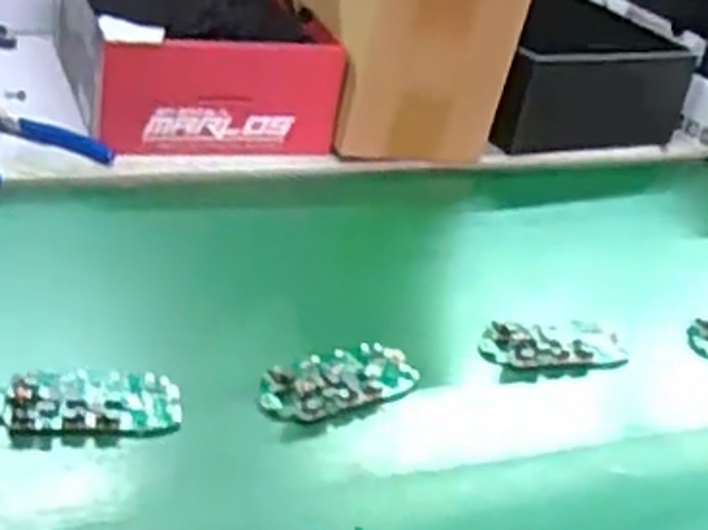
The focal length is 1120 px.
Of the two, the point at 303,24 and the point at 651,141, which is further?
the point at 651,141

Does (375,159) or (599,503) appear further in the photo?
(375,159)

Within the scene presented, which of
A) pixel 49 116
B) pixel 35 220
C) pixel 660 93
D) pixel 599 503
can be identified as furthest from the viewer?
pixel 660 93

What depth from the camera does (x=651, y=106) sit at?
3.182ft

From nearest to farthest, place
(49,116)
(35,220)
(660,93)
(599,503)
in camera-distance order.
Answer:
(599,503), (35,220), (49,116), (660,93)

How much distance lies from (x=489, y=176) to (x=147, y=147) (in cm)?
28.0

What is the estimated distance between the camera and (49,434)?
546 millimetres

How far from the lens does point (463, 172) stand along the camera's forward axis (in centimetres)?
89.2

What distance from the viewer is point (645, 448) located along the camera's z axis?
2.126 ft

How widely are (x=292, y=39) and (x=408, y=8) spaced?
99 mm

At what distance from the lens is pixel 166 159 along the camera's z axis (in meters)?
0.797

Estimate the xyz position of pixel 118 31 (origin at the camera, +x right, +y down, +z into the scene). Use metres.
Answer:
(-0.195, -0.193, 0.916)

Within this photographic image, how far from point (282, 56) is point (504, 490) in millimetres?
383

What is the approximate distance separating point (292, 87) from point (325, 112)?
3.1 cm

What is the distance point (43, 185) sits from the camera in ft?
2.458

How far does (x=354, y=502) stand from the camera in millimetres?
539

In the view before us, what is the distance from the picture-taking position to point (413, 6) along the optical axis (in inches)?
31.23

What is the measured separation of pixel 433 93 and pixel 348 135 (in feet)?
0.227

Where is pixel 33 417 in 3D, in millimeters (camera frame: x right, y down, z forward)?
(-159, 76, 542)

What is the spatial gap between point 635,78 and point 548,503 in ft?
1.604

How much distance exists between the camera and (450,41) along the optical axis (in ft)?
2.683

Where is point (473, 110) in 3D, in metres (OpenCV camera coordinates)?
(0.089, -0.116, 0.853)

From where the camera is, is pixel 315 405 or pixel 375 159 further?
pixel 375 159
